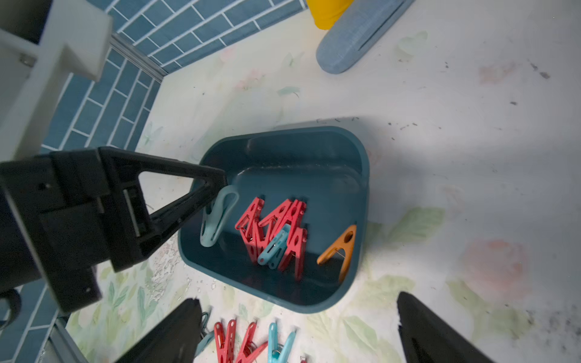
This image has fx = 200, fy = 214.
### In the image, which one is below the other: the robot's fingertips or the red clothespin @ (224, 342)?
the red clothespin @ (224, 342)

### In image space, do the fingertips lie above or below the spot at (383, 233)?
below

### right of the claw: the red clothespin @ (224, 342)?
no

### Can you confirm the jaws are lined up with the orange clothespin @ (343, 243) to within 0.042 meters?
no

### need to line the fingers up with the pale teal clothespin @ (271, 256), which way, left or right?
left

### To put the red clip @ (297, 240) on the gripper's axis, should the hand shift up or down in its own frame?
down

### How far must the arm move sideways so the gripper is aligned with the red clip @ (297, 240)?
0.004 meters to the right

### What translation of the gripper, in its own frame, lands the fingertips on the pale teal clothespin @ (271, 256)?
0.028 meters to the left; 0.094 meters down; 0.127 meters forward

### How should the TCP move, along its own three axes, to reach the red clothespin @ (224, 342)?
0.090 meters to the left; 0.199 meters down; 0.091 meters forward

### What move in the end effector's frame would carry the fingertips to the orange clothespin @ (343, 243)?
0.054 meters to the right; 0.061 meters down; 0.111 meters forward

